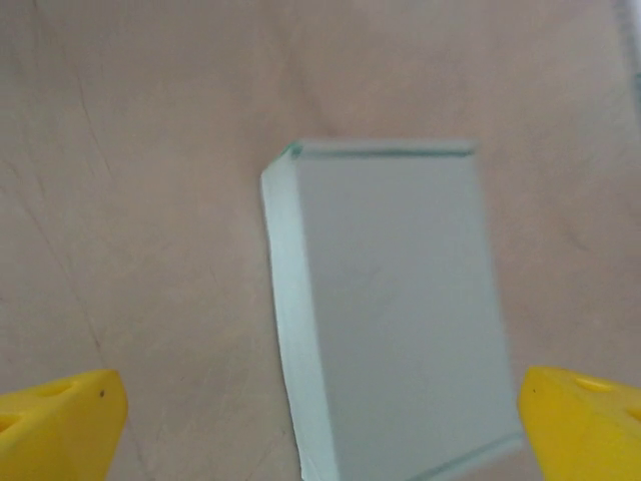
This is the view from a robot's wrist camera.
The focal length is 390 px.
Checking: how far is the closed paper box at [391, 302] from my camera right now?
About 17.1 centimetres.

Estimate how far from the lens point [412, 194] is.
About 18.3 centimetres.

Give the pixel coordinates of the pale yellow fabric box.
I can't see the pale yellow fabric box here.

Camera-to-point [583, 192] range?
About 30.7 centimetres.

